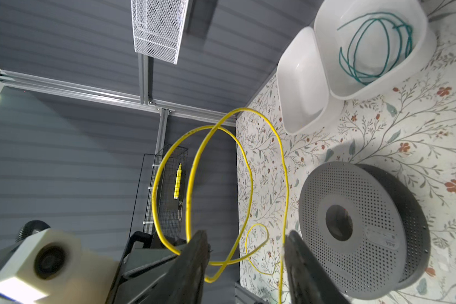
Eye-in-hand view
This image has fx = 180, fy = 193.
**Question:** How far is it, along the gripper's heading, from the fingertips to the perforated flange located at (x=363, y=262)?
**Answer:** 10.3 cm along the approach axis.

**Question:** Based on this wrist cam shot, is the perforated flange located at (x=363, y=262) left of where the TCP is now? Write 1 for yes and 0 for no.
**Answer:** 0

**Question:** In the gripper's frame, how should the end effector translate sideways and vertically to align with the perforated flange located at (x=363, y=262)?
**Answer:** It's 17.7 cm right and 19.6 cm down.

